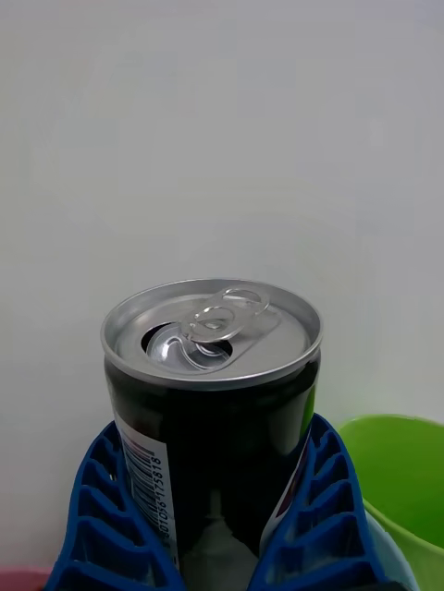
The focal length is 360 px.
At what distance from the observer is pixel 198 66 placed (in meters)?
0.245

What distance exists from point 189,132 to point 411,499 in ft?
1.360

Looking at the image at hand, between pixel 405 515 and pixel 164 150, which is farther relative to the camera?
pixel 405 515

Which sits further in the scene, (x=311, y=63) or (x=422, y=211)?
(x=422, y=211)

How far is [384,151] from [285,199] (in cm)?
10.4

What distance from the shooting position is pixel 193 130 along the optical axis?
9.76 inches

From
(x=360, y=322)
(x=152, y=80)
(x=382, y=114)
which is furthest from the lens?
(x=360, y=322)

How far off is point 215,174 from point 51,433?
20.8cm

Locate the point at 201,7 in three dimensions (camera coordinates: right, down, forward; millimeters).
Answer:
(-13, -195, 241)

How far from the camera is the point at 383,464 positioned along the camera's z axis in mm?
375

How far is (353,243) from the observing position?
31.0cm

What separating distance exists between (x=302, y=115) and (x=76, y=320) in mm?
218

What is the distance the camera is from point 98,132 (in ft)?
0.759

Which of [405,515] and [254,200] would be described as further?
[405,515]

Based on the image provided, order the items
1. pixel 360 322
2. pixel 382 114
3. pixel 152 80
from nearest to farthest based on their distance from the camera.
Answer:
pixel 152 80, pixel 382 114, pixel 360 322

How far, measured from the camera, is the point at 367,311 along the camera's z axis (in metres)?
0.344

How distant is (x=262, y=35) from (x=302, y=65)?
36 millimetres

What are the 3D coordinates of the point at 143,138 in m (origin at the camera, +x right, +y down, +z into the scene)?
(-0.051, -0.106, 0.240)

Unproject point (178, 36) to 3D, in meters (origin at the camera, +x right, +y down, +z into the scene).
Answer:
(-0.028, -0.174, 0.239)

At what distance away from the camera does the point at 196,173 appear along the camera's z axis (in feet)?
0.826

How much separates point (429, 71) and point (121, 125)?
0.846ft

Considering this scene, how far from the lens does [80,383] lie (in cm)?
24.1

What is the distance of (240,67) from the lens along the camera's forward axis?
252 millimetres
